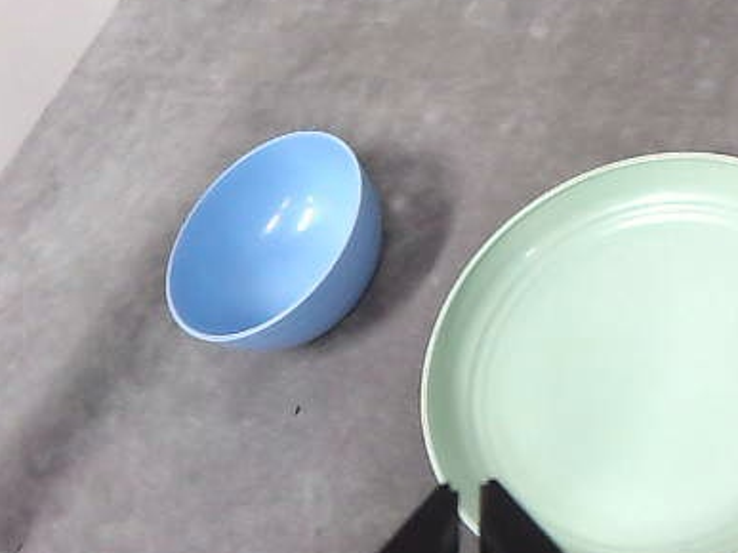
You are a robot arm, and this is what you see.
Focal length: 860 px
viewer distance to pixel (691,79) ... 0.43 metres
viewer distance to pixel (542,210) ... 0.41 metres
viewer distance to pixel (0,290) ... 0.73 metres
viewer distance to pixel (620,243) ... 0.40 metres
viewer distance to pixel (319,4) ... 0.67 metres
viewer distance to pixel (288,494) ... 0.45 metres
